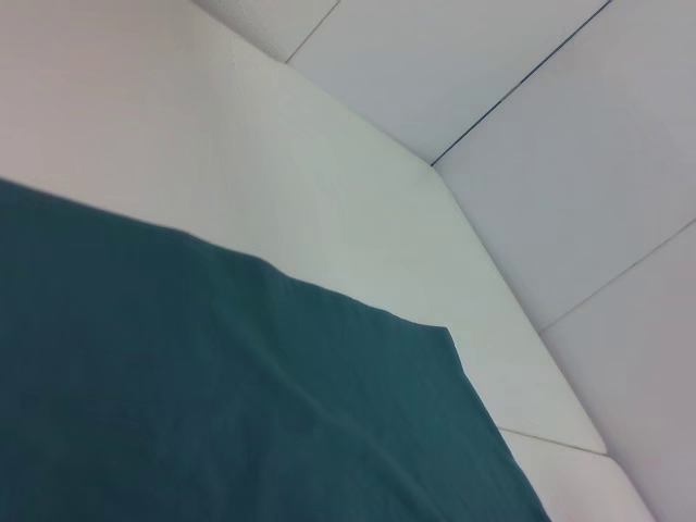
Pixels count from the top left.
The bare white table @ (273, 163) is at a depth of 689 millimeters.
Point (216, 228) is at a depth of 518 millimeters.
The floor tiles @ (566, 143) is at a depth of 1041 millimeters.
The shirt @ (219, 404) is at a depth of 389 millimeters.
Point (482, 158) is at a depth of 1147 millimeters.
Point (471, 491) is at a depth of 535 millimeters.
